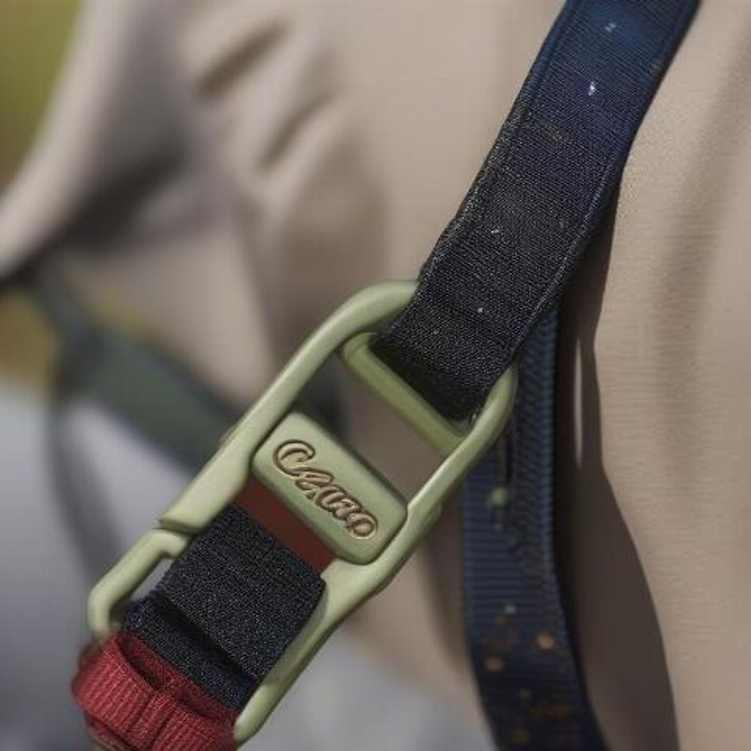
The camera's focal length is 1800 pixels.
The black webbing strap at (228, 606): less than 40 cm from camera?
[A] No [B] Yes
B
Find the distance between the red webbing strap at (166, 694) and the camera.
[A] 25 cm [B] 13 cm [C] 7 cm
A
In this picture, how far from the camera is the olive green plastic clip?
[A] 52 cm [B] 25 cm
B
Which has the lower depth value, the surface at (487, 255) or the surface at (327, 391)?
[A] the surface at (487, 255) [B] the surface at (327, 391)
A
Work out how far the surface at (550, 275) is from the camera's viewpoint.
[A] 48 cm [B] 25 cm
B
Compute the depth of the surface at (537, 230) in camera coordinates.
[A] 25 cm [B] 12 cm [C] 6 cm [D] 3 cm
A
